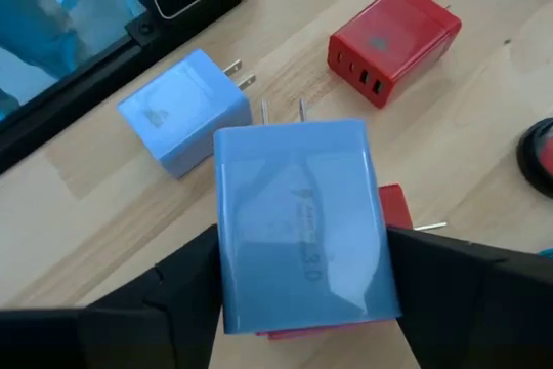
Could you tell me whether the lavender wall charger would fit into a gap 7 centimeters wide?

yes

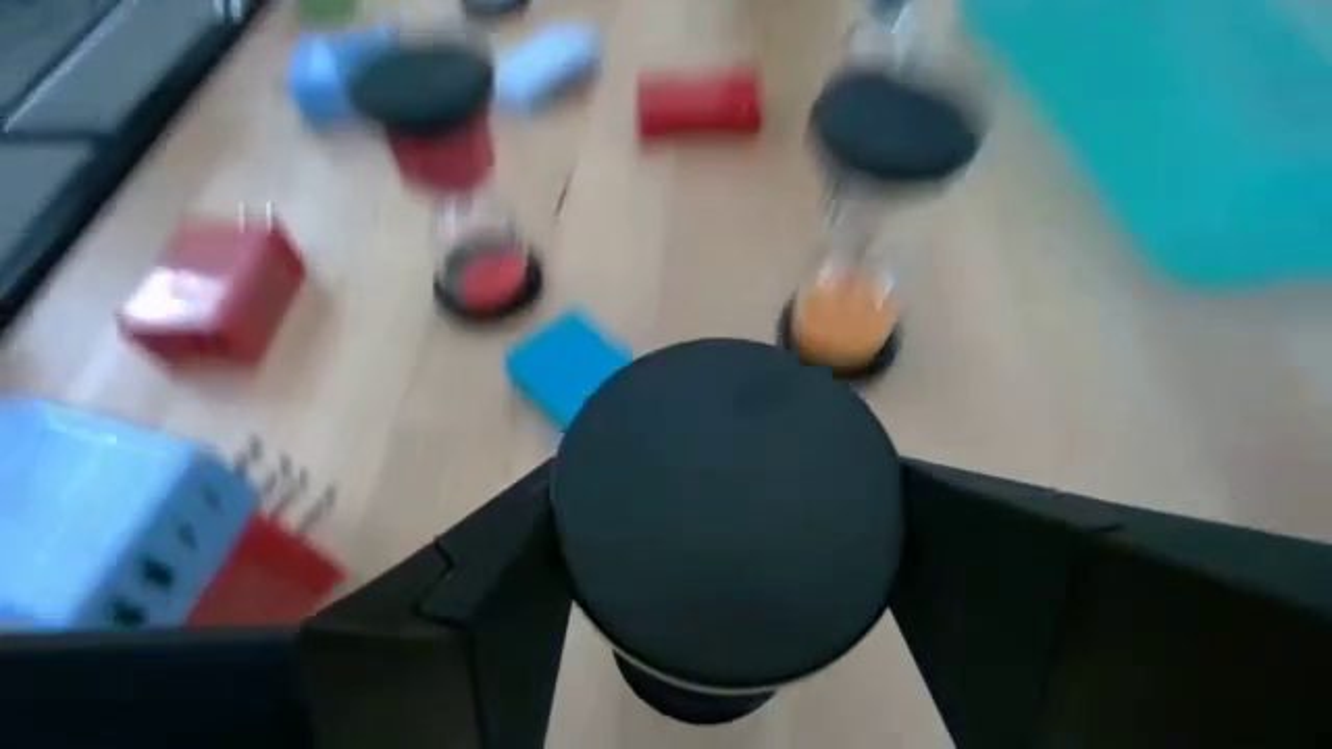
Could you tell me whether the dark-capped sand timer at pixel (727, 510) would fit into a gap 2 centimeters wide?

no

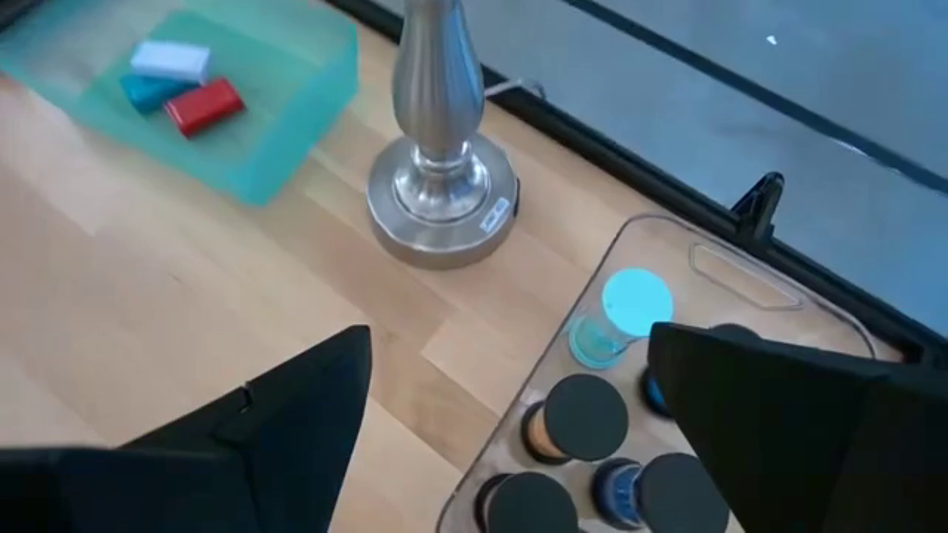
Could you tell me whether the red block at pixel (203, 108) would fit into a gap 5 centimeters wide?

yes

